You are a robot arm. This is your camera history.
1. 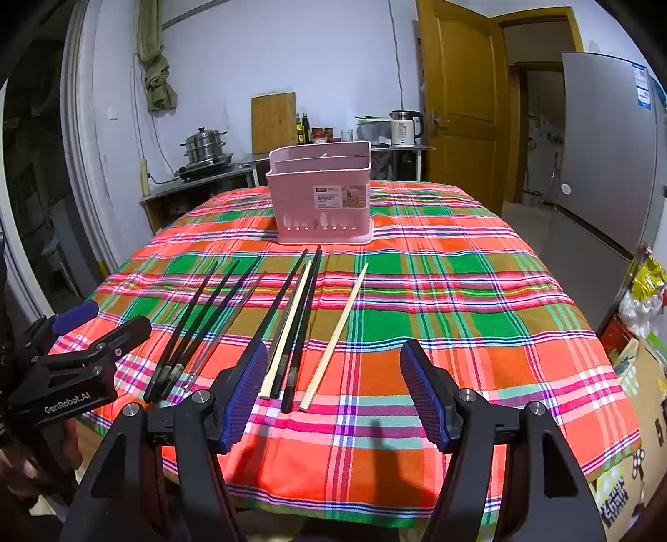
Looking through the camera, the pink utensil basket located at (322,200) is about 0.34 m away.
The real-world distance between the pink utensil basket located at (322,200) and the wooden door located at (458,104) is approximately 1.71 m.
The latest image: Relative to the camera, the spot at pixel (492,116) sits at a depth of 1.36 m.
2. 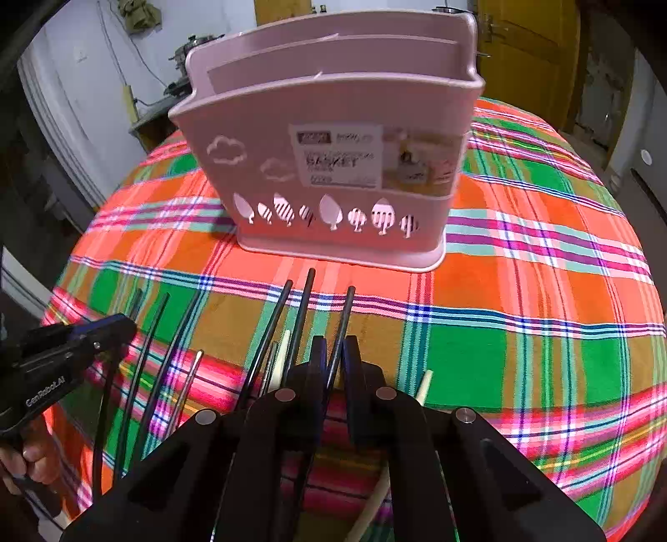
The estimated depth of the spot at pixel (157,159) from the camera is 0.31 m.
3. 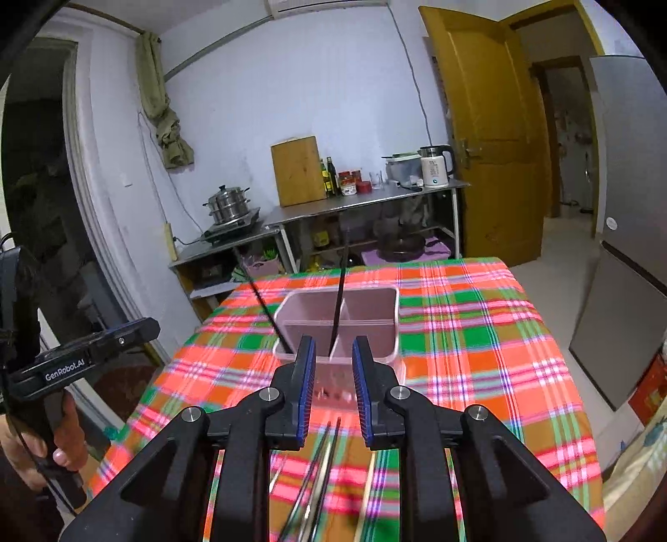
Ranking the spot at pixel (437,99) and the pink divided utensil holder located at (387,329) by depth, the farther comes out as the spot at pixel (437,99).
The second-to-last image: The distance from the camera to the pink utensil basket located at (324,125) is 0.09 m.
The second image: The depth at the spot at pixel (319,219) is 0.14 m.
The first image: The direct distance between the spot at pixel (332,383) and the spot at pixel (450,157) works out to 1.83 m.
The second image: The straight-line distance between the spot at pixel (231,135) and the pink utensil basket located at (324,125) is 0.05 m.
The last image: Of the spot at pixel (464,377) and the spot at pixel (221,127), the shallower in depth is the spot at pixel (464,377).
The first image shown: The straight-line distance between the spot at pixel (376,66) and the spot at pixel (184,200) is 1.67 m.
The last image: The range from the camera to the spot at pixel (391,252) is 1.51 m.
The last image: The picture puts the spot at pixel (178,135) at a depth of 1.36 m.
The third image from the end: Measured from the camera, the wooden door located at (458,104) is 1.30 m away.
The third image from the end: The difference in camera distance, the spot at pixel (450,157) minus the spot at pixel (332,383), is 1.33 m.
